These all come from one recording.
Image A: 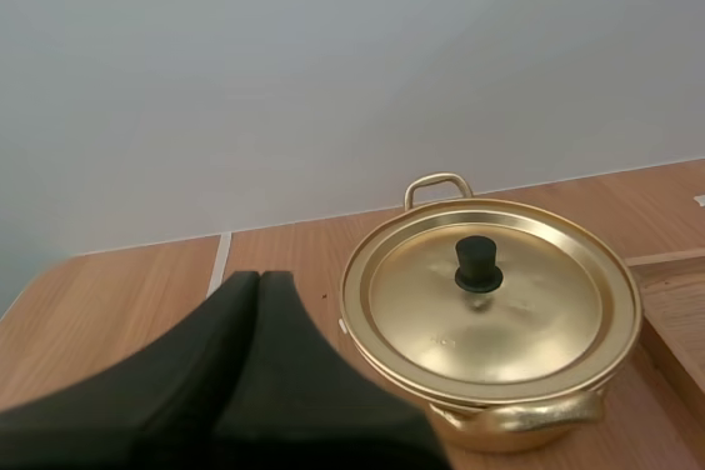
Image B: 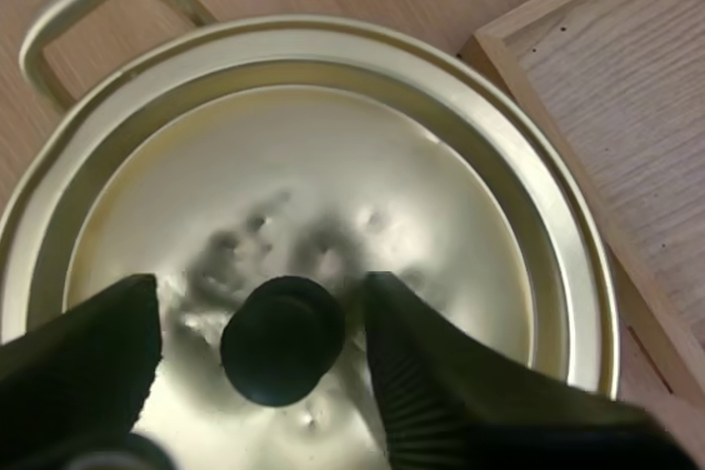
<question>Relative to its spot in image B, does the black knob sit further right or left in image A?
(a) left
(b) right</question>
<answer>b</answer>
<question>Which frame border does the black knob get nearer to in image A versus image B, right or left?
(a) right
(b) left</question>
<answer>a</answer>
